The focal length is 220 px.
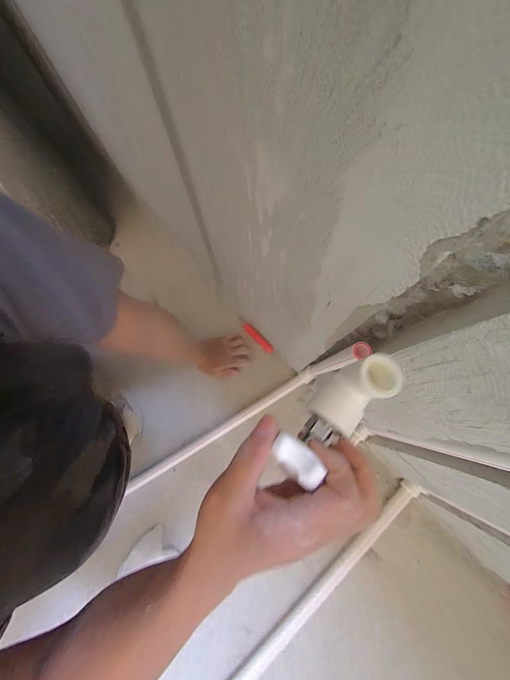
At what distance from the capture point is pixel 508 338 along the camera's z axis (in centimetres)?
13.2

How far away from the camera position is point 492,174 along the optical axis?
3.73 inches

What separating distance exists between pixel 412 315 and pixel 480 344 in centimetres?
8.7

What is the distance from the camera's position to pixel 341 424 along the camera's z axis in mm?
184

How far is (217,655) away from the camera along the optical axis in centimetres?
45.7

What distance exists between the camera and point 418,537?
19.19 inches

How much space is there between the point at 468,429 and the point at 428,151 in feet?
0.81

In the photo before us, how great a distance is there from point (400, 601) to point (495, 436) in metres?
0.52

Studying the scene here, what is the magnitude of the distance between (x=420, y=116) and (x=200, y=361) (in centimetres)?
55.3

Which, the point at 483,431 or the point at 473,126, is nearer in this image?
the point at 473,126

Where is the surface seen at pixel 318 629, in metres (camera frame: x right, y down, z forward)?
(0.134, 0.613, 0.466)

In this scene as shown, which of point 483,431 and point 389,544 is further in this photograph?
point 389,544

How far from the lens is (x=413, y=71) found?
0.09m

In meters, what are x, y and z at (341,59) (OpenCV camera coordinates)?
(0.042, -0.137, 0.107)

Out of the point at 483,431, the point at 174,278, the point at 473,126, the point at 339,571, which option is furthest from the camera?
the point at 174,278

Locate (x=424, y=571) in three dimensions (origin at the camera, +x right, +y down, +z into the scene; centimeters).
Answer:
(35.6, 48.5, 46.1)

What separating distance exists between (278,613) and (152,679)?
406 millimetres

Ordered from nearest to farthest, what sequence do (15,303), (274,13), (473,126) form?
(473,126) → (274,13) → (15,303)

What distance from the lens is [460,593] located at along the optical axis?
1.487ft

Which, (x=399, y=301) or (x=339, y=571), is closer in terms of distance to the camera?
(x=399, y=301)

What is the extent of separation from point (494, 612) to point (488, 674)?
0.10 m

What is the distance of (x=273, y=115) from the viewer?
0.515ft

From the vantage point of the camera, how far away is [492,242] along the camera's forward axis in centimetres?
13.8
